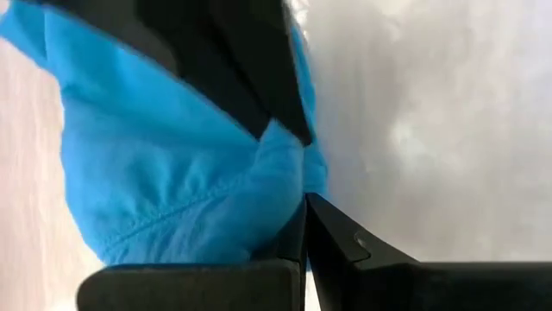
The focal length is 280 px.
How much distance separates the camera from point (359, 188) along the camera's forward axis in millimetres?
132

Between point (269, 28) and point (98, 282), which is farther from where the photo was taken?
point (269, 28)

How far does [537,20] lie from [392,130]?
0.221 feet

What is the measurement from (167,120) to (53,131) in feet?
0.509

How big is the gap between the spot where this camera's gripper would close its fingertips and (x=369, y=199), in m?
0.038

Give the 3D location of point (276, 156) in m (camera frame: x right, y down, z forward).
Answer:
(-0.001, -0.001, 0.111)

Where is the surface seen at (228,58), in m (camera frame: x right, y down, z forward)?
(-0.012, -0.024, 0.066)

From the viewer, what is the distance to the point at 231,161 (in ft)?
0.412

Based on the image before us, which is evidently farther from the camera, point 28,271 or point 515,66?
point 28,271

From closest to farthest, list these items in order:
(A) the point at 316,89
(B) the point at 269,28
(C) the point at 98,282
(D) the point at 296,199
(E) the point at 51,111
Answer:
(C) the point at 98,282, (B) the point at 269,28, (D) the point at 296,199, (A) the point at 316,89, (E) the point at 51,111

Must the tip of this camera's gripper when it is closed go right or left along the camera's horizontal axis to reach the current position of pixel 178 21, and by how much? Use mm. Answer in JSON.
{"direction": "left", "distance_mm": 31}

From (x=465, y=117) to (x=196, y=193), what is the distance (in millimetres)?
121

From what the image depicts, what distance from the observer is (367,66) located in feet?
0.436

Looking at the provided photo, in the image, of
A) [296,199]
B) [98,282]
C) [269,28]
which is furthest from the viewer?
[296,199]

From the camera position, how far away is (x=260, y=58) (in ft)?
0.216

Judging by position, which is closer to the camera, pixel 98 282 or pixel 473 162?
pixel 98 282

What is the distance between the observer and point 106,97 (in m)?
0.154

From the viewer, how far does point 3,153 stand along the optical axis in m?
0.252

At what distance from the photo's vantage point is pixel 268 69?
68 millimetres

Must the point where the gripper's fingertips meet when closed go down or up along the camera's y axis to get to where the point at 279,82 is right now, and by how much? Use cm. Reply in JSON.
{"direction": "up", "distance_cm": 3.8}

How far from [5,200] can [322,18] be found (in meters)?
0.307

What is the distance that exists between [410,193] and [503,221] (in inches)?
1.39

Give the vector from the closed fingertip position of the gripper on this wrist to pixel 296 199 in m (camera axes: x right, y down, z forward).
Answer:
(-0.004, -0.005, -0.012)

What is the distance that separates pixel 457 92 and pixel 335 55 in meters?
0.057

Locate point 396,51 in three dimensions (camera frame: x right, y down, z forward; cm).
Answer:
(5.5, -4.9, 12.8)

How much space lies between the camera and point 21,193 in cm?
24.0

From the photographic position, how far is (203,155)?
0.131 m
